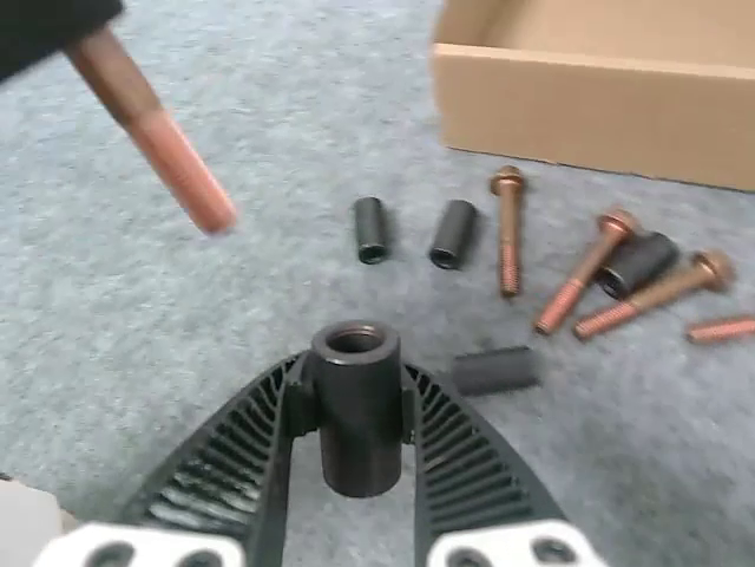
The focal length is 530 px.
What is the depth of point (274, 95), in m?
0.383
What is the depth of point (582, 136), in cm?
27.3
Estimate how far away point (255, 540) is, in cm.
7.7
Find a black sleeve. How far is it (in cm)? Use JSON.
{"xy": [354, 430], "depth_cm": 12.1}
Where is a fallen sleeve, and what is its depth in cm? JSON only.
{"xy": [496, 370], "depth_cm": 23.3}
